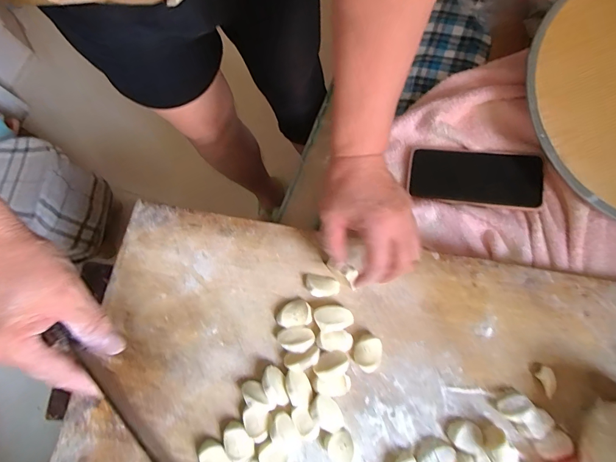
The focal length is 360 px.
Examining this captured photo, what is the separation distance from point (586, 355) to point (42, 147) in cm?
106.1

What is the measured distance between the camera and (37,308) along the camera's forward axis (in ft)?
0.783

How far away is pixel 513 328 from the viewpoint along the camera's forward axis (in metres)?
0.383

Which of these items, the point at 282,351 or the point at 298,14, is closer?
the point at 282,351

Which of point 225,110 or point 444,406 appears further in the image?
point 225,110

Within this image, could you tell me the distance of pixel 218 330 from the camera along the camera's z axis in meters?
0.388

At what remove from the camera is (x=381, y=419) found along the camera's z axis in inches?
14.22

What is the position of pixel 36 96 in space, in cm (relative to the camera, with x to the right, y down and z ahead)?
(-94.9, -46.9, 126.7)

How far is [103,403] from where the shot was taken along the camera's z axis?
1.223ft

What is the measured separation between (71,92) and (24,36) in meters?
0.229

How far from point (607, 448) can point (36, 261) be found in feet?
1.564

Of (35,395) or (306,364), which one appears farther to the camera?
(35,395)

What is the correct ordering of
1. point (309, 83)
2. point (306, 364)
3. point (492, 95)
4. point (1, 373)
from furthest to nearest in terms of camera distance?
1. point (1, 373)
2. point (309, 83)
3. point (492, 95)
4. point (306, 364)

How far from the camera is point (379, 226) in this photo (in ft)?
1.033

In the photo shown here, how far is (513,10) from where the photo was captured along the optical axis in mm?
523

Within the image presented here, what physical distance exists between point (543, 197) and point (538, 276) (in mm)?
107

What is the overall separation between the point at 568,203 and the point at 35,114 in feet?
5.012

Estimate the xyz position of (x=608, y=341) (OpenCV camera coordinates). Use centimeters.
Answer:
(31.4, 11.5, 37.9)

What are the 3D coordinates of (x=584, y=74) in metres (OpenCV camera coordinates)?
(0.362, -0.206, 0.477)

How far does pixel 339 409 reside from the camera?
35.8 centimetres

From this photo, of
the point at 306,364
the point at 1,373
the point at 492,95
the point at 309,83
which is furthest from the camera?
the point at 1,373

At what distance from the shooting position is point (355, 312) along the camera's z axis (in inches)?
15.42

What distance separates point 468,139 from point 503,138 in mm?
47
